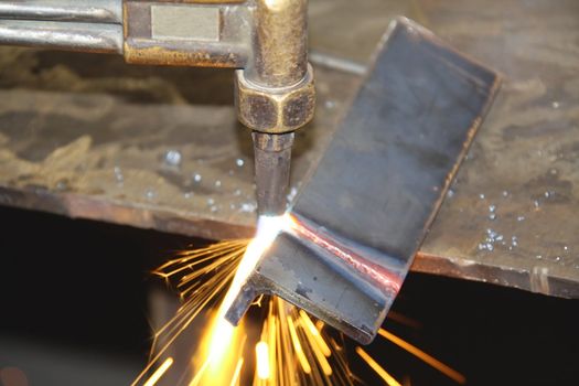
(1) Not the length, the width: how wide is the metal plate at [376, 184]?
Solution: Somewhere near 2.0 inches.
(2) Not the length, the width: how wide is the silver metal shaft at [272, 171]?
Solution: Somewhere near 0.5 inches.
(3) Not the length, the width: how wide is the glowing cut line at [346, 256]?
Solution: Somewhere near 0.2 inches.
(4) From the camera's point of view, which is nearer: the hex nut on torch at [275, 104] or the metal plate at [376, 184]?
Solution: Pretty sure it's the hex nut on torch.
